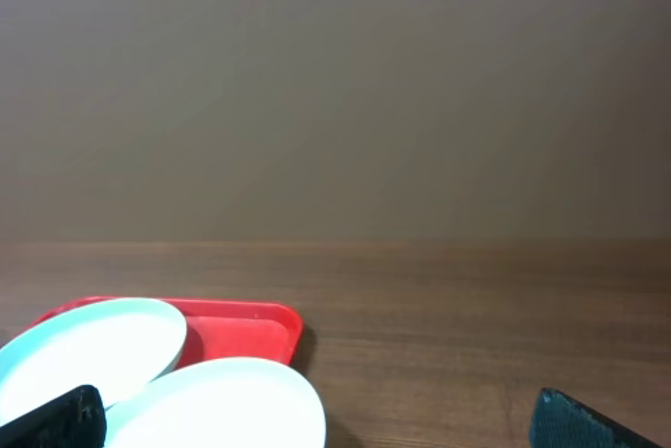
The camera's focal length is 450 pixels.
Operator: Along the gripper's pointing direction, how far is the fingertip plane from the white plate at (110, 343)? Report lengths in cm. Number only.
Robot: 29.3
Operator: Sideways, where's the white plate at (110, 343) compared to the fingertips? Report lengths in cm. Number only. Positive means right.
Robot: -21.2
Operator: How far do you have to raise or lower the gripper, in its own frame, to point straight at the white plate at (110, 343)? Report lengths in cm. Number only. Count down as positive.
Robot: 20.5
